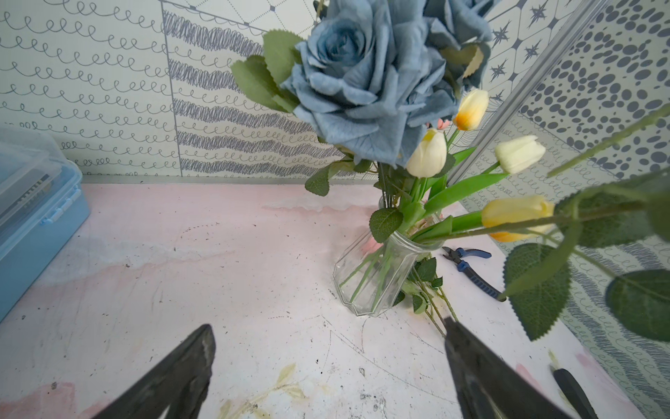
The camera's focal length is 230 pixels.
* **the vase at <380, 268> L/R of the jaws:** right
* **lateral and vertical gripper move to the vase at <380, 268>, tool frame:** 6.8 cm to the right, 13.0 cm down
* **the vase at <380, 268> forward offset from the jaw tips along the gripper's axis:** 18.7 cm
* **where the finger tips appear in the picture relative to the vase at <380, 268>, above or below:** below
